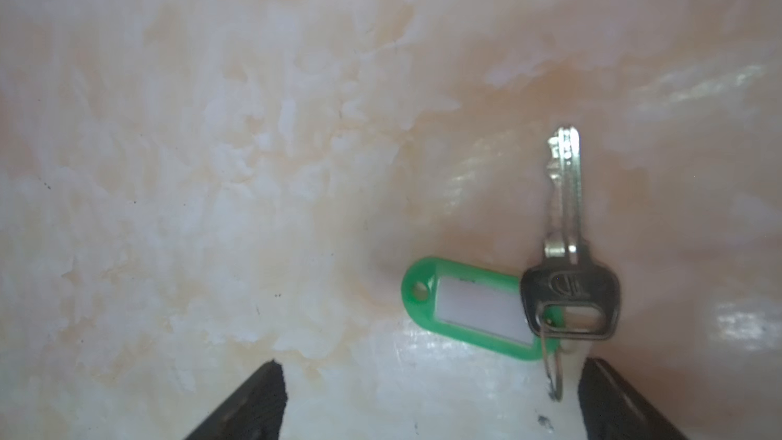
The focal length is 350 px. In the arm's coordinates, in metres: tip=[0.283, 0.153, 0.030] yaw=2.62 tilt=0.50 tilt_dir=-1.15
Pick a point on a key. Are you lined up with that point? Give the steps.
Key: pixel (567, 282)
Spot straight below the gripper: (450, 342)
Error right in the picture: about 0.032 m
Error up in the picture: about 0.024 m
Picture right, in the arm's axes = (cos(yaw), sin(yaw)) = (cos(2.62), sin(2.62)) = (-0.867, 0.498)
Picture up, in the arm's axes = (-sin(yaw), cos(yaw)) = (-0.498, -0.867)
Move = error right * picture right + error up * picture up = 0.032 * (-0.867, 0.498) + 0.024 * (-0.498, -0.867) = (-0.040, -0.005) m
Target = tip + move = (0.283, 0.153) + (-0.040, -0.005) = (0.243, 0.148) m
Distance to move = sqrt((-0.040)^2 + (-0.005)^2) = 0.040 m
Lined up (within 0.02 m)? 0.040 >= 0.02, so no
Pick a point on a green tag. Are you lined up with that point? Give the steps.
Green tag: pixel (463, 302)
Spot straight below the gripper: (450, 342)
Error right in the picture: about 0.003 m
Error up in the picture: about 0.013 m
Picture right, in the arm's axes = (cos(yaw), sin(yaw)) = (cos(2.62), sin(2.62)) = (-0.867, 0.498)
Picture up, in the arm's axes = (-sin(yaw), cos(yaw)) = (-0.498, -0.867)
Move = error right * picture right + error up * picture up = 0.003 * (-0.867, 0.498) + 0.013 * (-0.498, -0.867) = (-0.009, -0.010) m
Target = tip + move = (0.283, 0.153) + (-0.009, -0.010) = (0.274, 0.143) m
Distance to move = sqrt((-0.009)^2 + (-0.010)^2) = 0.013 m
Lined up (within 0.02 m)? 0.013 < 0.02, so yes
